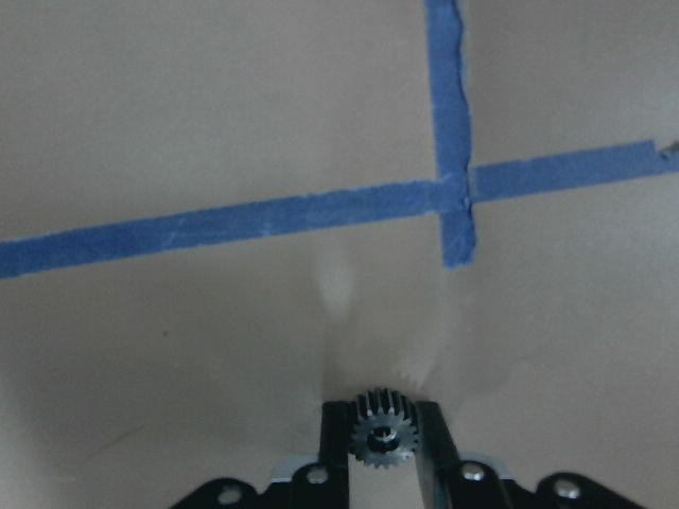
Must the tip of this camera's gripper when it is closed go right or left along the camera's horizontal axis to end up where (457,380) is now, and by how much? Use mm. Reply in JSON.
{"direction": "right", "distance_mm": 23}

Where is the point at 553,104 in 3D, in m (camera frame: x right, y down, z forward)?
(0.055, -0.040, 0.128)

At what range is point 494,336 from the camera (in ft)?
0.49

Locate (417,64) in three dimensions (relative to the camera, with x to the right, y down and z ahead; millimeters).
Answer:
(19, -48, 123)

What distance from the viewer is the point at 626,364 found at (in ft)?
0.51

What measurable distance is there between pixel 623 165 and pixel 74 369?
16.7cm

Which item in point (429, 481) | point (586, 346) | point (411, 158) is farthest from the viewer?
point (586, 346)

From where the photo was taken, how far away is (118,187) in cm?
12.9

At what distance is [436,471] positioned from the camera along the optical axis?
0.12 meters

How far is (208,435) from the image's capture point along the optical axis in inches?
6.08

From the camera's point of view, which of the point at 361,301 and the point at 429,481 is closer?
the point at 429,481

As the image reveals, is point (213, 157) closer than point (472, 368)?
Yes

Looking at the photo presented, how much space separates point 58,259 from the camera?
0.441 ft

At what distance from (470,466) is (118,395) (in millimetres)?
103

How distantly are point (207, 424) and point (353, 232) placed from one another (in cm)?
7.6

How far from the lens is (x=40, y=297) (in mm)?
137

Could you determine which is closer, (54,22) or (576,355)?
(54,22)

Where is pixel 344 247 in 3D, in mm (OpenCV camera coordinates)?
(1, -2, 137)

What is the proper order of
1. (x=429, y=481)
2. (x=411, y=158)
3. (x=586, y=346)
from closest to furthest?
(x=429, y=481)
(x=411, y=158)
(x=586, y=346)

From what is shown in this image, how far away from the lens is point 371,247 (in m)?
0.14

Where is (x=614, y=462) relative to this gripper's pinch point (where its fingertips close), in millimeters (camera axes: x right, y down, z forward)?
(80, 13, 6)

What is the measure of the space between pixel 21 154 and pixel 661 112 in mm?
167

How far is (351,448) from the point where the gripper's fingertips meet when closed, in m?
0.02

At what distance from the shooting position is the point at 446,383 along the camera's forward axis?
15.3 cm

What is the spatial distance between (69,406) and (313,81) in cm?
12.0

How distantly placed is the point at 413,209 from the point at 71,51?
0.308 ft
